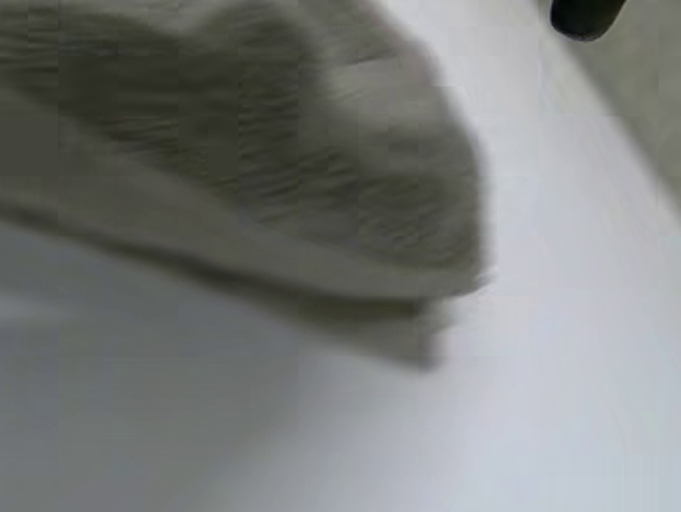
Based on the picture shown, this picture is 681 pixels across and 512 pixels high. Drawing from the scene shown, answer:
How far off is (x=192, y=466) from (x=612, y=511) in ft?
0.605

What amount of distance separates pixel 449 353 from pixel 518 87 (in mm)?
273

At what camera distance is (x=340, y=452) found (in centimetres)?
22.3

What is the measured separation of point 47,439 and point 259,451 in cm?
6.0

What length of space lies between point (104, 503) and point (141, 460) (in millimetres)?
14

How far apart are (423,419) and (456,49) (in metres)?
0.280

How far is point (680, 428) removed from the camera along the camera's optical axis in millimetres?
376

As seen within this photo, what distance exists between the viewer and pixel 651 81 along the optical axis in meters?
0.607

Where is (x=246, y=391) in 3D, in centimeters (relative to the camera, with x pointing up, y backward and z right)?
(-3.8, -21.2, -2.7)

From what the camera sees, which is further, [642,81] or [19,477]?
[642,81]

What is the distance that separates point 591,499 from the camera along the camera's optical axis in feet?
0.966

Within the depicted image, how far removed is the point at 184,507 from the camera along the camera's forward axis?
0.609 feet

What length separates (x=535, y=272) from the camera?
0.357m

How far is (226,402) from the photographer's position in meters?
0.206

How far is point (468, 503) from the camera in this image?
9.78 inches

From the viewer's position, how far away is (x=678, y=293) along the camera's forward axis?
1.577 feet

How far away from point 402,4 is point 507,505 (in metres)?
0.306

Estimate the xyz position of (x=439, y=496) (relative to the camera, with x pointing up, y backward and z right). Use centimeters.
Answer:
(-7.5, -24.2, 3.1)

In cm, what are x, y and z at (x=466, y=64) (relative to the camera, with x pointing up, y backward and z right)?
(11.8, -45.4, 7.7)
